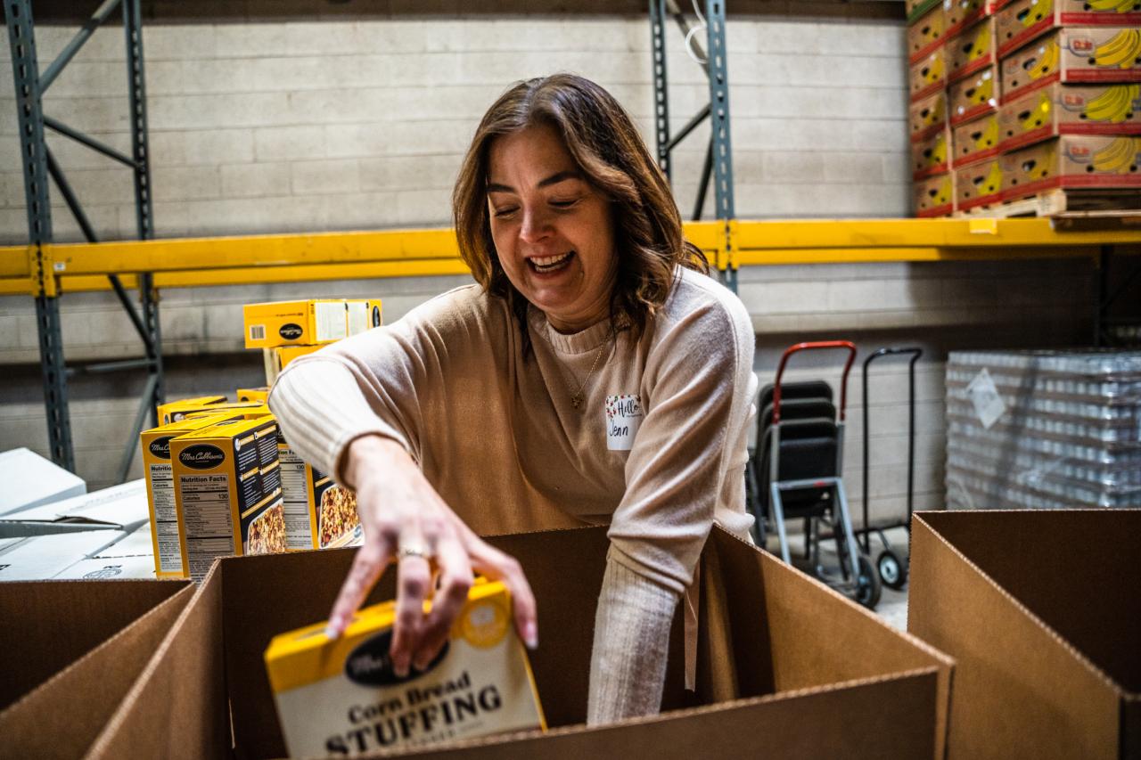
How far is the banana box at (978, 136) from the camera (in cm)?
347.5
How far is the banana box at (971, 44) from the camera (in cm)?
343.4
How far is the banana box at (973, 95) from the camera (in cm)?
344.5
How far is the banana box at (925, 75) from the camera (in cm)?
375.1
